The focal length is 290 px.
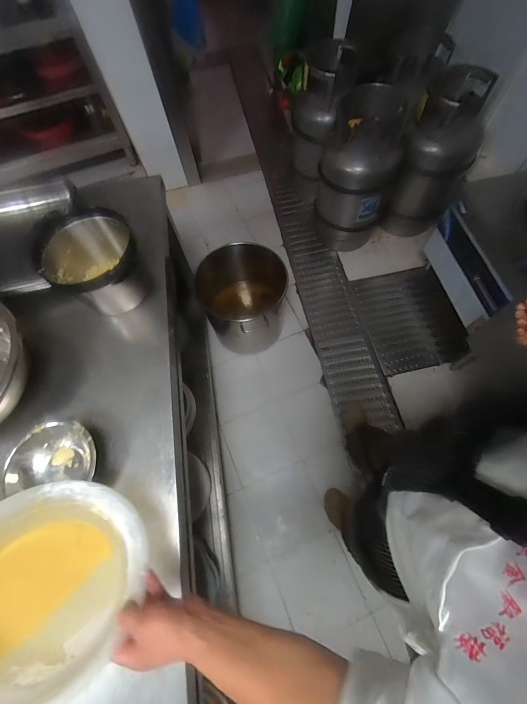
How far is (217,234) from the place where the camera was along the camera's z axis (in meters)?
1.769

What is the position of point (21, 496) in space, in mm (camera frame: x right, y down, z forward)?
(-388, 232, 465)

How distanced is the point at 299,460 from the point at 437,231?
112.9 centimetres

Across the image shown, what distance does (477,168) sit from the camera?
3.664 ft

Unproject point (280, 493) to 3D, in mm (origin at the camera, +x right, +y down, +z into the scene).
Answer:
(75, 624, 1278)

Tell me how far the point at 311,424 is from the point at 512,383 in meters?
0.826

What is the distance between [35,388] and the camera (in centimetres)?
70.5

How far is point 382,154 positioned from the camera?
1202 mm

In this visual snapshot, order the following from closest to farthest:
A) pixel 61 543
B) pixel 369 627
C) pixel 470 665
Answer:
pixel 470 665, pixel 61 543, pixel 369 627

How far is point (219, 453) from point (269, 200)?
1.478 m

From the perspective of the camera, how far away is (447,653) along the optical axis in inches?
6.88

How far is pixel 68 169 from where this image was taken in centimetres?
174.8

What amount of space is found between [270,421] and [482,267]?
1061 millimetres

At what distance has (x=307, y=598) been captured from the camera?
1.082m

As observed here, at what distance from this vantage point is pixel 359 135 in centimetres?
112.9

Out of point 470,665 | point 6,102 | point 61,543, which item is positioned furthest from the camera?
point 6,102

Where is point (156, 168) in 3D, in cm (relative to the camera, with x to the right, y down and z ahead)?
(-61.4, -105.1, 166.5)

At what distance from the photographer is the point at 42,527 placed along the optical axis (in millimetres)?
480

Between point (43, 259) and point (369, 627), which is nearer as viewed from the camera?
point (43, 259)

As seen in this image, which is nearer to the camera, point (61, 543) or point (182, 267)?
point (61, 543)

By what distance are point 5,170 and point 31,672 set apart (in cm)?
218.6

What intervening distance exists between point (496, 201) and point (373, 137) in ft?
1.689

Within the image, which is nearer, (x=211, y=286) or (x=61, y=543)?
(x=61, y=543)
